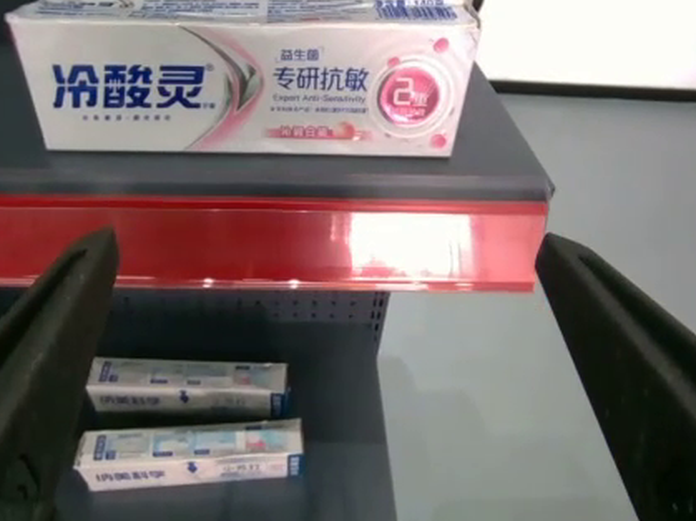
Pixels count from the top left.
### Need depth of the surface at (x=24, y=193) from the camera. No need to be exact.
About 24cm

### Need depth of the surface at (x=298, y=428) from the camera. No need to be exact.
About 61cm

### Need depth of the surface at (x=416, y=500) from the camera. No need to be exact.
About 138cm

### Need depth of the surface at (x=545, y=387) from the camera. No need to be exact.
About 171cm

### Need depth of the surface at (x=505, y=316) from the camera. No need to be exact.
About 191cm

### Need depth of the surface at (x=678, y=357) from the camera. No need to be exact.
About 10cm

